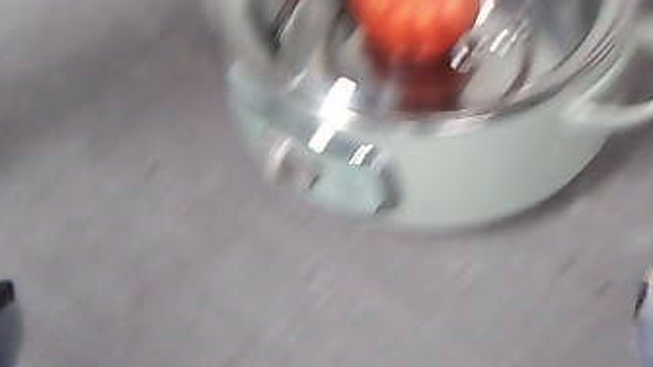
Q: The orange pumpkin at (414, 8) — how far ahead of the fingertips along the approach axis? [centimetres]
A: 38.7
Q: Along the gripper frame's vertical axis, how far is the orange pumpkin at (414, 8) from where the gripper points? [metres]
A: down: 0.043
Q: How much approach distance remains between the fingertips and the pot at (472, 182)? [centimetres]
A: 31.5
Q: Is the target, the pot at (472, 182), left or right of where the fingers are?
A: right
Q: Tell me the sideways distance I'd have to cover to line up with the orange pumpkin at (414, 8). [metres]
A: right: 0.049
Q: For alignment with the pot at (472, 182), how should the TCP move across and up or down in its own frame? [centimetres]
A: right: 7.7, then down: 12.2
